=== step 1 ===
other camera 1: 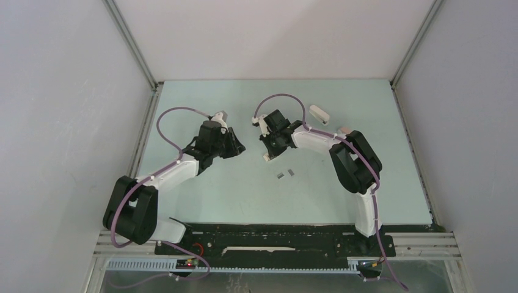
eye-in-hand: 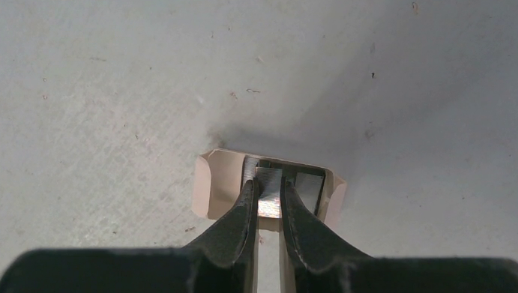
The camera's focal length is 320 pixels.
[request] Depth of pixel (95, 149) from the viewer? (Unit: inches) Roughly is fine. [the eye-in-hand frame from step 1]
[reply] 6
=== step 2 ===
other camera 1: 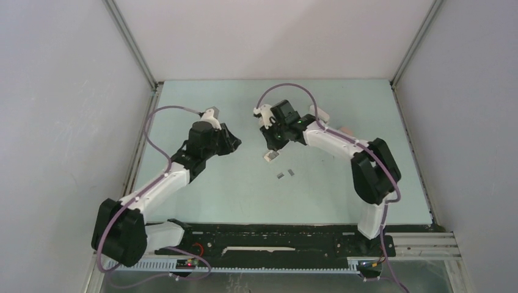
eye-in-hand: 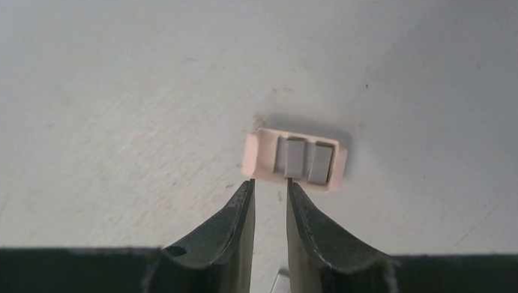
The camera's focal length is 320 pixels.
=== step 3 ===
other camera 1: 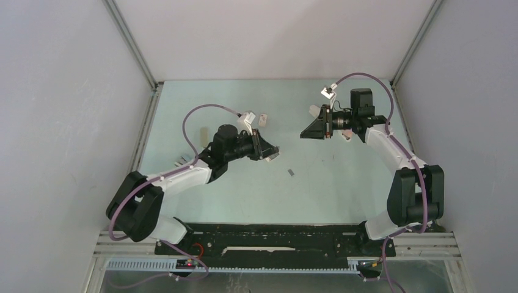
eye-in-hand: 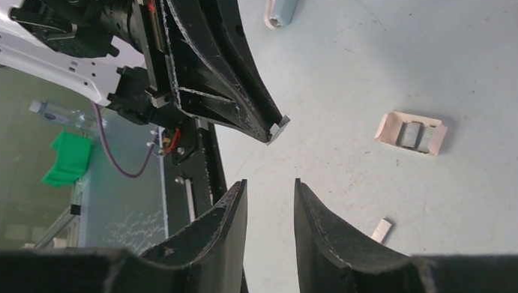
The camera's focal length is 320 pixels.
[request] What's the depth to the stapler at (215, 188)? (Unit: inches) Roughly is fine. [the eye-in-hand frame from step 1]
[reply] 6
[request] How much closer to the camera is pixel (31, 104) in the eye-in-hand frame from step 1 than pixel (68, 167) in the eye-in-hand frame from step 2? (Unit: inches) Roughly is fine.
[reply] 4
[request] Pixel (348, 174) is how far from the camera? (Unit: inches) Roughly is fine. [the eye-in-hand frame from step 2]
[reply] 9
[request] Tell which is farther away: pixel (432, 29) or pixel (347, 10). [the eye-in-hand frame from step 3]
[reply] pixel (347, 10)
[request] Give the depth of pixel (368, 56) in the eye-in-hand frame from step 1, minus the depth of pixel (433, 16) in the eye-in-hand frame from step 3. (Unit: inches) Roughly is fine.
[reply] -9
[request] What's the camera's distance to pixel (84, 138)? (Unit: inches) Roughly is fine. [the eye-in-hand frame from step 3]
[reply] 38
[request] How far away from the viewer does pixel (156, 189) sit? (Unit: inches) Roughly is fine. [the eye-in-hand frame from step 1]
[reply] 7
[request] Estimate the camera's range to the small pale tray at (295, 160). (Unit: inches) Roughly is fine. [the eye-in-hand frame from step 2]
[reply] 9
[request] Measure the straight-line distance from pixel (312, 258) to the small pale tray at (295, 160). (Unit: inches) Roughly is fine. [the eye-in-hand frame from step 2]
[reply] 6
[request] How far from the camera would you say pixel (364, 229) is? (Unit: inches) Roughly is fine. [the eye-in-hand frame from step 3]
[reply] 13
